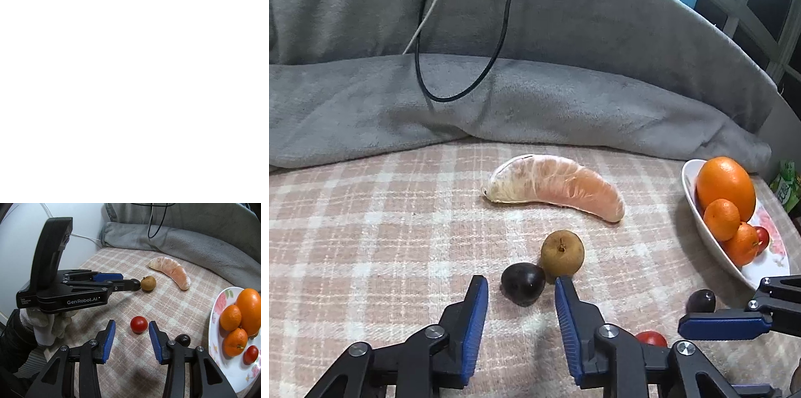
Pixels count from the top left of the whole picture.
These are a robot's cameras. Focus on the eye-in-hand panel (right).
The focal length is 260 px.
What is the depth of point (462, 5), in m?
0.171
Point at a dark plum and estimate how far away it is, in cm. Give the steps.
Position in the image: (523, 282)
Endpoints: (510, 300), (535, 264)
Span in the image = sqrt((535 - 510)^2 + (300 - 264)^2) = 44 px
Physical span: about 2.4 cm
Depth = focal length * physical span / span in the image = 260 * 2.4 / 44 = 14.2 cm
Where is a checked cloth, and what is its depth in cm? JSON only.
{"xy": [316, 239], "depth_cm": 13.4}
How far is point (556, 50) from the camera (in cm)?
22.5
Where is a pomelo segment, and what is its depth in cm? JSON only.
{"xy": [556, 186], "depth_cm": 19.2}
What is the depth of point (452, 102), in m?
0.195
